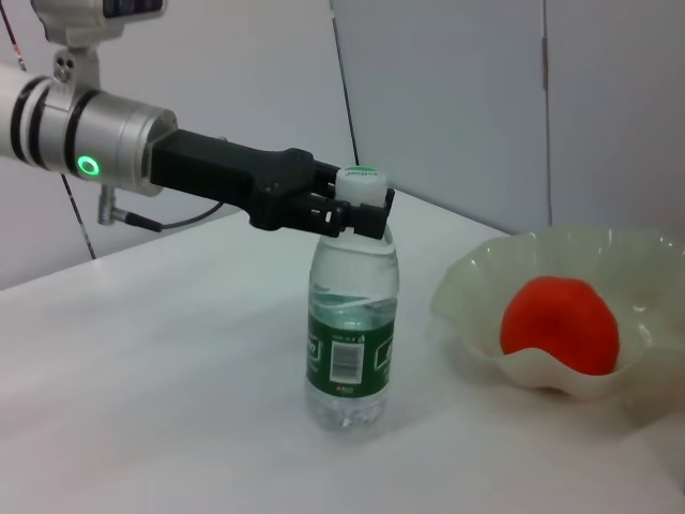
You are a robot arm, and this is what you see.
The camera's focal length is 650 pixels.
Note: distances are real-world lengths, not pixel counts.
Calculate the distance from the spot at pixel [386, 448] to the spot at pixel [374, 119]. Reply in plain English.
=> The actual distance between the spot at pixel [386, 448] and the spot at pixel [374, 119] is close to 56.4 centimeters.
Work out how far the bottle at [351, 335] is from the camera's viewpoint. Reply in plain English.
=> The distance between the lens and the bottle at [351, 335] is 42.7 centimeters.
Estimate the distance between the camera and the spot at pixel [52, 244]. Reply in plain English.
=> The spot at pixel [52, 244] sits 84.5 centimeters from the camera.
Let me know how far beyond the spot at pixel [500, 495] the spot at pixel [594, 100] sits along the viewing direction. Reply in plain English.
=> The range offset of the spot at pixel [594, 100] beyond the spot at pixel [500, 495] is 16.0 centimeters.
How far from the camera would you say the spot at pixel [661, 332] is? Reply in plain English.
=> From the lens, the spot at pixel [661, 332] is about 50.5 centimeters away.
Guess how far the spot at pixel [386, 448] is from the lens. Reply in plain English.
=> From the look of it, the spot at pixel [386, 448] is 45.2 centimeters from the camera.
